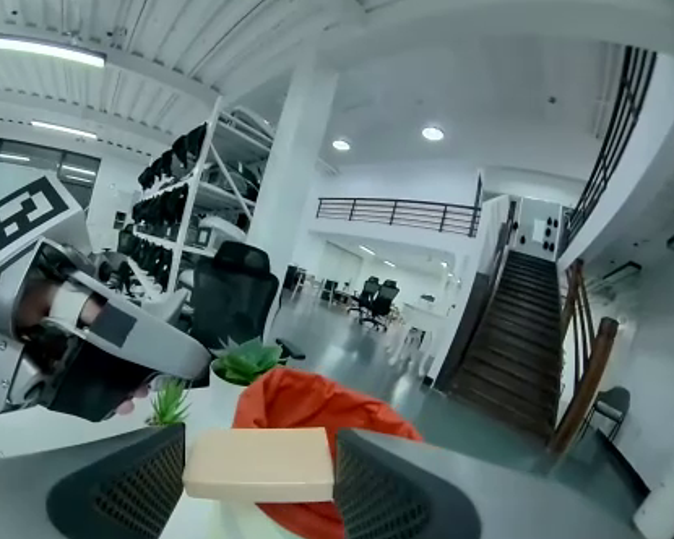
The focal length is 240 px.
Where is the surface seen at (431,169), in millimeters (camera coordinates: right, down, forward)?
(2239, -2313, 5795)

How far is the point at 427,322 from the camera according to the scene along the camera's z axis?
279.9cm

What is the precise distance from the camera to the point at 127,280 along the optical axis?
2.248 metres

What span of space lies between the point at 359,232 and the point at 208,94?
446.2 cm

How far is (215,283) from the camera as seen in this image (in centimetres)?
129.1

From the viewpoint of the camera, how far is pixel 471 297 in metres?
2.466

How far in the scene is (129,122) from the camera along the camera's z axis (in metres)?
2.913

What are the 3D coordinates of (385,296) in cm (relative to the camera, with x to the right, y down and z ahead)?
(97.5, 51.5, 500.8)

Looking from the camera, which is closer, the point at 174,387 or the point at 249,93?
the point at 174,387

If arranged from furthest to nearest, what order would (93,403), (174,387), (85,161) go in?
1. (85,161)
2. (174,387)
3. (93,403)

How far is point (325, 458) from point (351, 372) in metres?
2.424

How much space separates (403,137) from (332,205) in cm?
238.2

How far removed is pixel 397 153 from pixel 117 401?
6.396 meters

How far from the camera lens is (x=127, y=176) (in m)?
4.002

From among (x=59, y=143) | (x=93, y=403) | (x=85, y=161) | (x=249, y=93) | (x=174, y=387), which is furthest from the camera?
(x=85, y=161)

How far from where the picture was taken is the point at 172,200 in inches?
49.49

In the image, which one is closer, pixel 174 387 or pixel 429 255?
pixel 174 387

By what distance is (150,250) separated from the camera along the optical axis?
4.750 ft

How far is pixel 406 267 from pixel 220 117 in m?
4.950

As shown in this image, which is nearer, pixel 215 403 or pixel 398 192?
pixel 215 403

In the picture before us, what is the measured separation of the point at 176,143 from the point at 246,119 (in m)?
0.512

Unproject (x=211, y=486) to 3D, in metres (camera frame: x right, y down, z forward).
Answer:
(-0.040, 0.078, 0.059)

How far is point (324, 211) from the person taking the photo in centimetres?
656.0
